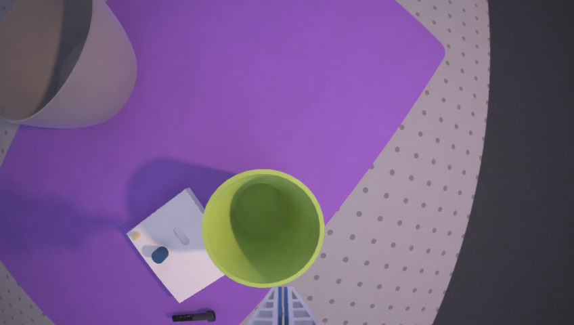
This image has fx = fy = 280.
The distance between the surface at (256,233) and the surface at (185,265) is 7.5 centimetres.
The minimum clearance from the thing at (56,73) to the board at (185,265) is 10.2 centimetres.
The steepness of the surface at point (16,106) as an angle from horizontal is 88 degrees.
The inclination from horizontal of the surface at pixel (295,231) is 82 degrees.
